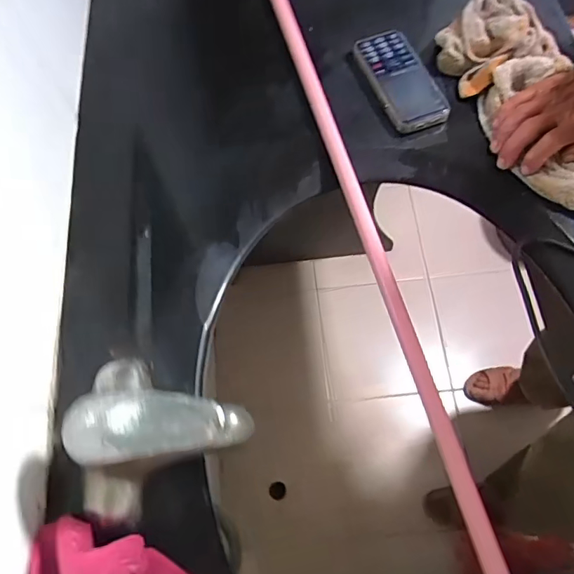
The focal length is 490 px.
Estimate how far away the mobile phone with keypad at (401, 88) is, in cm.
54.0
